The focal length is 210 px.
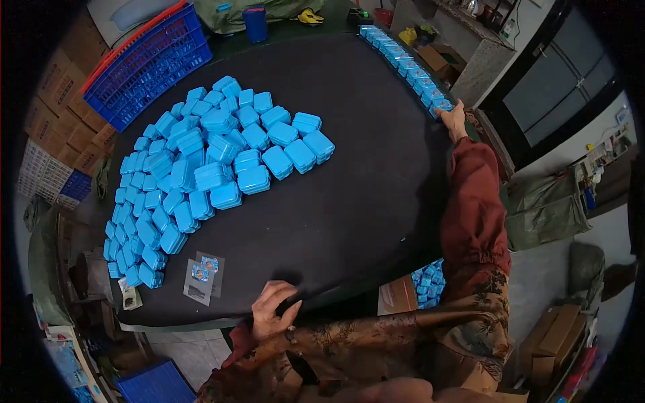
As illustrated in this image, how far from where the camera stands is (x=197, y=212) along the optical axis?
0.340 metres

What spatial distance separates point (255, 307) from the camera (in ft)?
0.937

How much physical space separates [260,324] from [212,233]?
0.209 metres

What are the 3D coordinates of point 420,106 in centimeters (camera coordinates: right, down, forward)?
(25.5, -28.5, 49.2)

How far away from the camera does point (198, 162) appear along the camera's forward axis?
36.1 centimetres

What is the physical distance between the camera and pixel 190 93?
42.7cm

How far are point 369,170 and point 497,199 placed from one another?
27.3 cm

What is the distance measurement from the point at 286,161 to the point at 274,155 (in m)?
0.028

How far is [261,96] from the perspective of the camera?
0.414m

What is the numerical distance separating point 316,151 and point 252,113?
0.180 m

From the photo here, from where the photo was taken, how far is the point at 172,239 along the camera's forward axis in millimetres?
321

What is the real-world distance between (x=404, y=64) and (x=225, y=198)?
23.51 inches

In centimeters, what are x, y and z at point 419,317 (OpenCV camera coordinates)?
(9.8, 12.1, 18.7)

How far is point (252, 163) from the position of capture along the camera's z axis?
377mm

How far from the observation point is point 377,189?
0.415 metres

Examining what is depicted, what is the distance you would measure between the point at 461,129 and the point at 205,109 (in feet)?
2.006

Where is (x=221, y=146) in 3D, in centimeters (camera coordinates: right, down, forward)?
(-20.3, -11.3, 33.5)

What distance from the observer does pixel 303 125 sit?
402 mm
